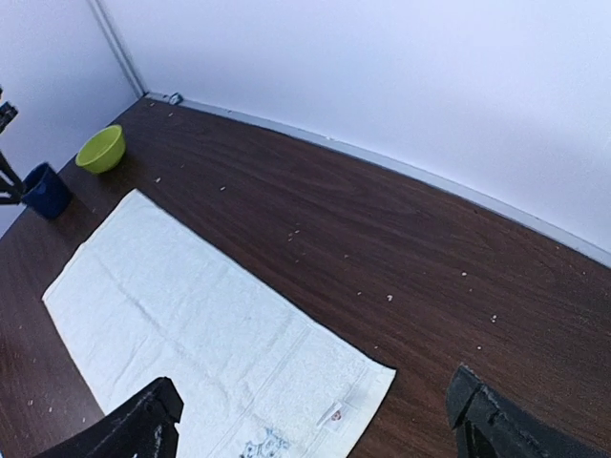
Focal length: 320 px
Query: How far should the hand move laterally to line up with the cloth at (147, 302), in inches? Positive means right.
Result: -8.1
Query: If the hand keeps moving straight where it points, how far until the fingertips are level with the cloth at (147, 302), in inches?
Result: 9.1
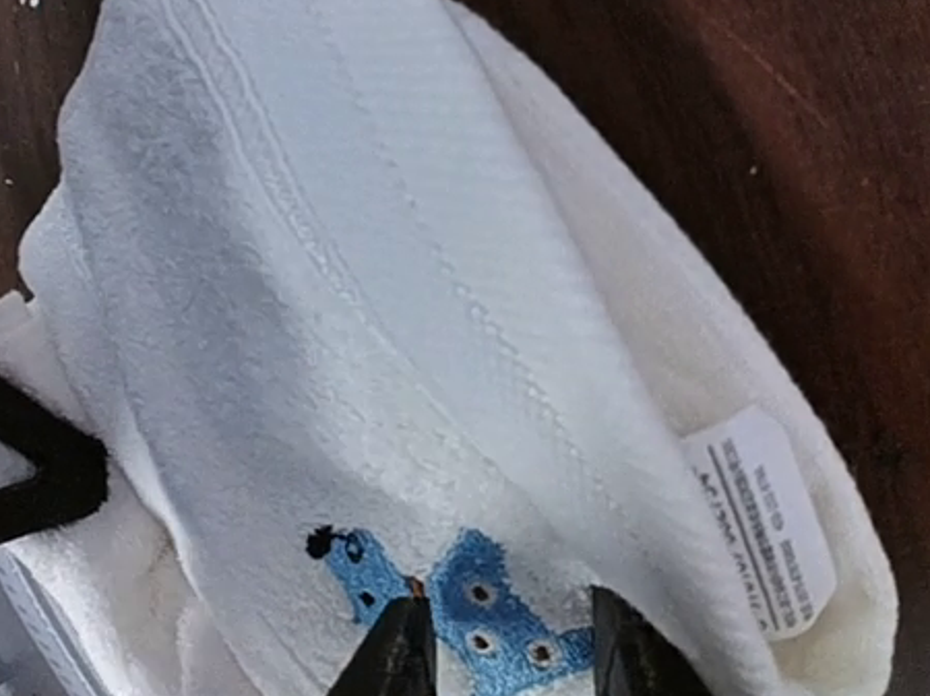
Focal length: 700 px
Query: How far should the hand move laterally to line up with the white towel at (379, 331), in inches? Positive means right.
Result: -0.7
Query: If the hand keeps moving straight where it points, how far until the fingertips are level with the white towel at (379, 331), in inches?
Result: 0.5
